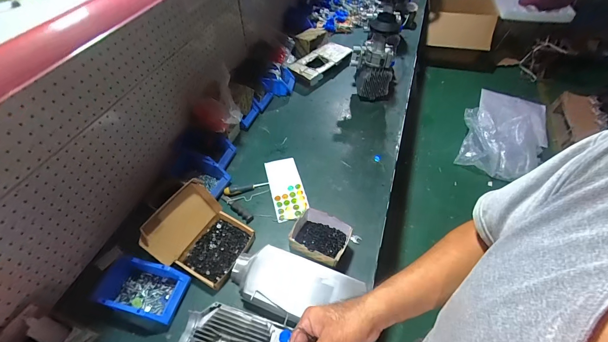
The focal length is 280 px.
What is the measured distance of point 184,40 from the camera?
91.6cm

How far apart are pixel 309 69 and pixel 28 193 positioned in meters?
1.087

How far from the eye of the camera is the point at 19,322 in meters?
0.604

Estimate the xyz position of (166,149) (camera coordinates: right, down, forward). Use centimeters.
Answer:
(-47.0, -7.4, 95.6)

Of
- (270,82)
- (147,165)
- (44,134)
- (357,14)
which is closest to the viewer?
(44,134)

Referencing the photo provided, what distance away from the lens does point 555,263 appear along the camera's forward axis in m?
0.215

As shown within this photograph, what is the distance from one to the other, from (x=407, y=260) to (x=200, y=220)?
1.155 m

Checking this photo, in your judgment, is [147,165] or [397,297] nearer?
[397,297]

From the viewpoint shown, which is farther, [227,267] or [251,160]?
[251,160]

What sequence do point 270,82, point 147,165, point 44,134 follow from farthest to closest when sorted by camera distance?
point 270,82, point 147,165, point 44,134

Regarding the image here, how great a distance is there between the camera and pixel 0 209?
1.805 feet

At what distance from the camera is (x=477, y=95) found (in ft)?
8.067

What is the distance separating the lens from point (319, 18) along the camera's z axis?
165.5 cm

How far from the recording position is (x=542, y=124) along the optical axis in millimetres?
2165

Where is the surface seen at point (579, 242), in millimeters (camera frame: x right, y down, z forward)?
(204, 53, 207)

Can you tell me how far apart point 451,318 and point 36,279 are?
856 mm

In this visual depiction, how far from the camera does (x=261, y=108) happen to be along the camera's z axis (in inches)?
46.29

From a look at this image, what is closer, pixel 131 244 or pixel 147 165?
pixel 131 244

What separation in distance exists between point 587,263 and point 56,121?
0.860 metres

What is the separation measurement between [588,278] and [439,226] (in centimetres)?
160.2

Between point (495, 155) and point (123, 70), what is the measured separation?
2.094 meters

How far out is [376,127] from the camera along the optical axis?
3.776 ft

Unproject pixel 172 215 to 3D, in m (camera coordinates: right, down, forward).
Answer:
(-0.353, 0.119, 0.755)
